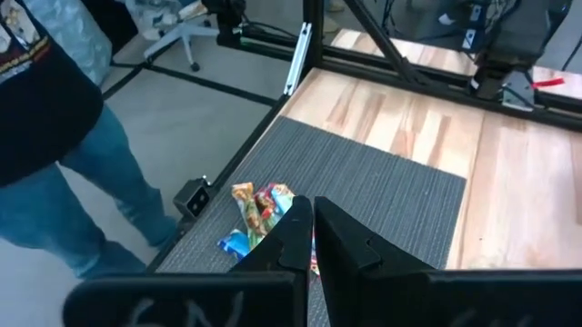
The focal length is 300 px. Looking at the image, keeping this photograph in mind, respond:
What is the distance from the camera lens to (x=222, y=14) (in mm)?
713

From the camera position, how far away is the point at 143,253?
1295mm

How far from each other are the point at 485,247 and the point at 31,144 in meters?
0.852

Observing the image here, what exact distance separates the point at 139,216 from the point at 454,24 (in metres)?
2.100

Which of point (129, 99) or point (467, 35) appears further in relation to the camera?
point (129, 99)

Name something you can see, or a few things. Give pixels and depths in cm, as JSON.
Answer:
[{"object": "person", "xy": [54, 136], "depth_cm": 64.3}]

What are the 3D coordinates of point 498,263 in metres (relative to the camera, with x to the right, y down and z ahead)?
(0.287, 0.140, 0.401)

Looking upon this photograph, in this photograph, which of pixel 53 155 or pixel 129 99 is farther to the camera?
pixel 129 99

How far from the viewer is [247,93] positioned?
6.497ft

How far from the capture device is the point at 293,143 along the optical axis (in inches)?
21.95

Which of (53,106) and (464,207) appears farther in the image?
(53,106)

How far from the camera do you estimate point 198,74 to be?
214.8 centimetres

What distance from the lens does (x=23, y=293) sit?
4.027 feet

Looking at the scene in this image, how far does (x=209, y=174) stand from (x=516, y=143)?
1331 millimetres

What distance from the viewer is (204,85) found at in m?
2.059

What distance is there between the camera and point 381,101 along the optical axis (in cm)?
61.6

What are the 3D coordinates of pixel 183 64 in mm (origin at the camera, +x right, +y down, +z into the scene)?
(-798, -738, 2230)

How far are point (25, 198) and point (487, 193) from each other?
0.958m
